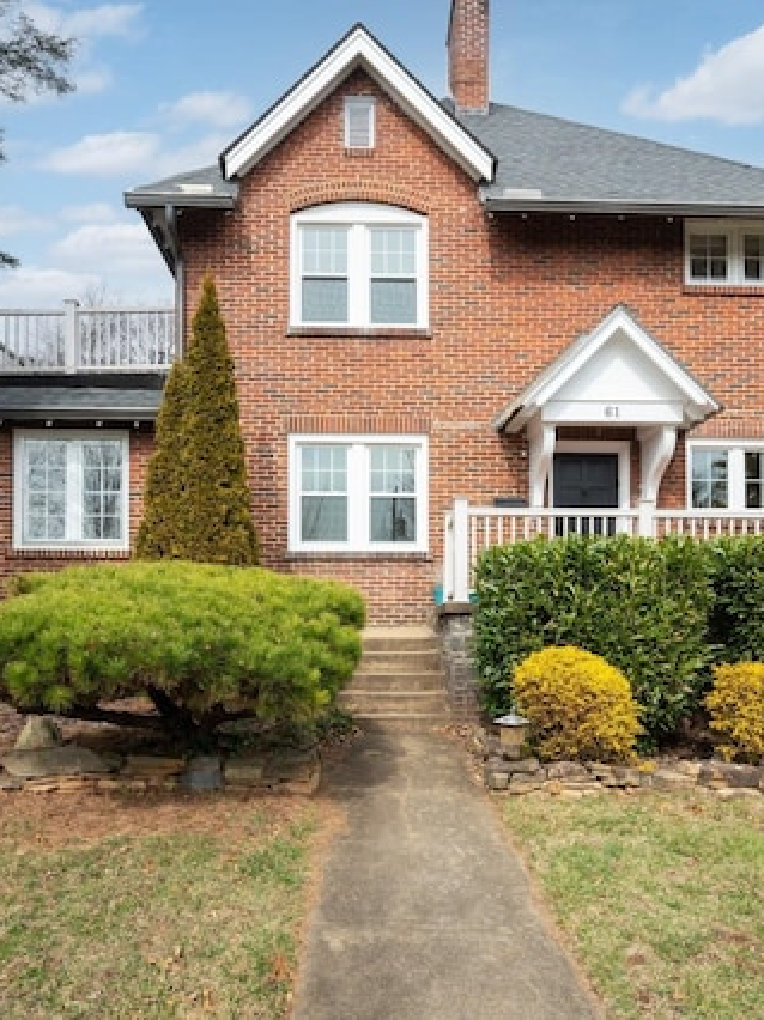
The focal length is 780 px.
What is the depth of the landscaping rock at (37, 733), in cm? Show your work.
Endpoints: (14, 741), (61, 741)
Physical size ≈ 38.6 cm
Size in pixels = 61 - 14 = 47 px
Distance from the camera = focal length * physical size / size in pixels = 780 * 38.6 / 47 = 640.6 cm
